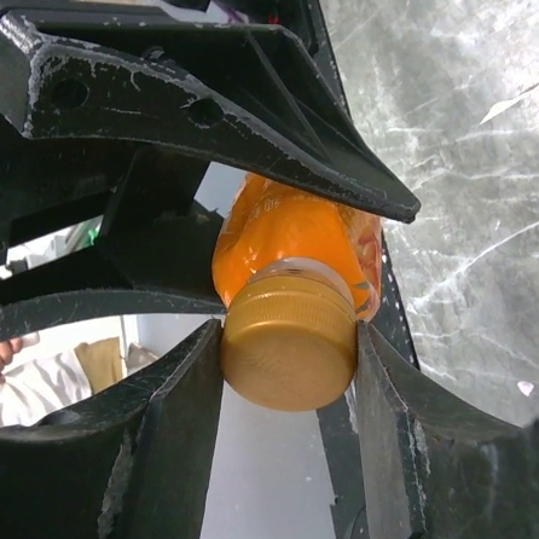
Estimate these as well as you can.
so is the cap located at 290,324 more than 0.4 inches from the fingertips in a straight line or what? -> Yep.
Measured directly from the gripper's fingertips, is the stubby orange plastic bottle at most 0.4 inches away? -> Nope.
